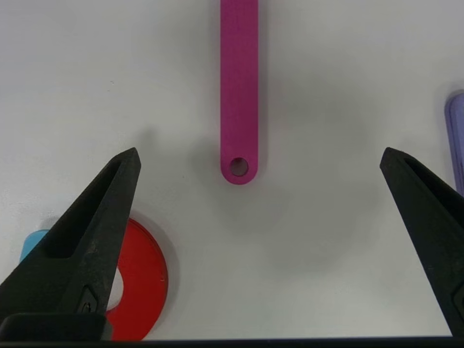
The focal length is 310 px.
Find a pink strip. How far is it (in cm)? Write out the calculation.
Pixel: (236, 131)
Opposite edges: (221, 92), (257, 92)
Span in the image = 257 - 221 = 36 px
Actual span: about 1.7 cm
Distance = focal length * actual span / span in the image = 310 * 1.7 / 36 = 14.6 cm
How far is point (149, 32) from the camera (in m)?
0.161
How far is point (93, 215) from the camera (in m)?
0.088
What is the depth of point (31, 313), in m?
0.058
